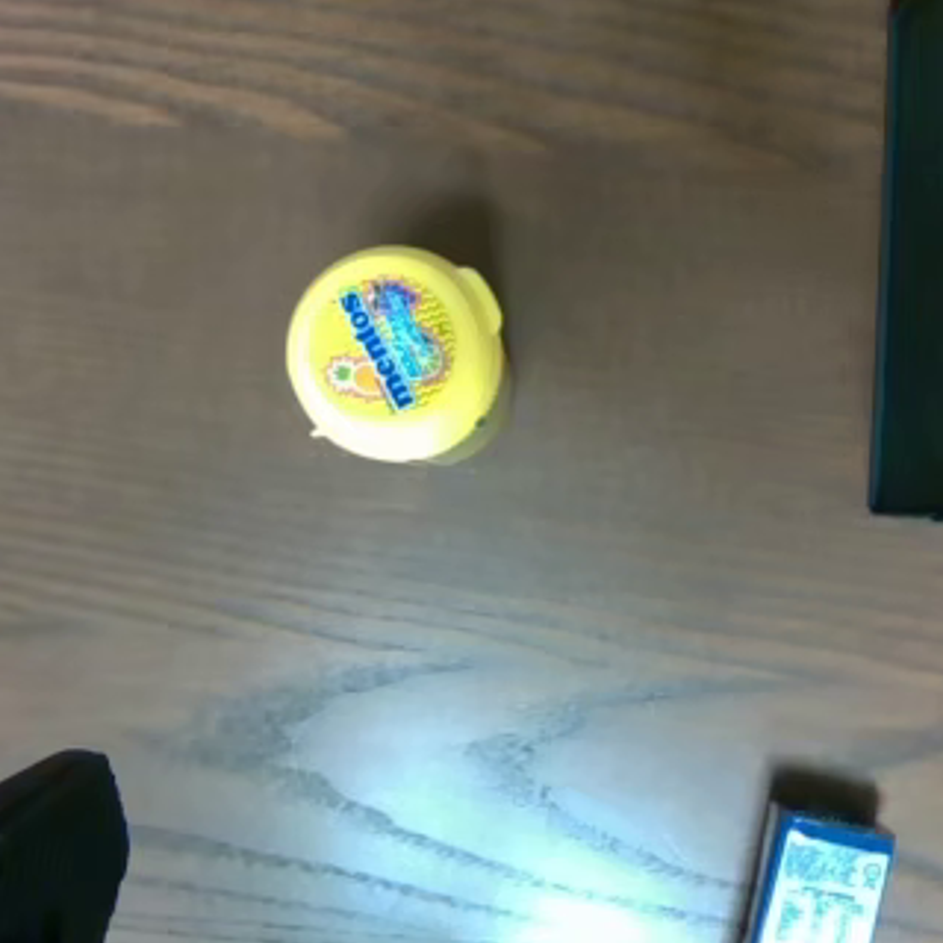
1. Quick one: is the yellow round-lidded tub under 100 millimetres wide? True or false?
true
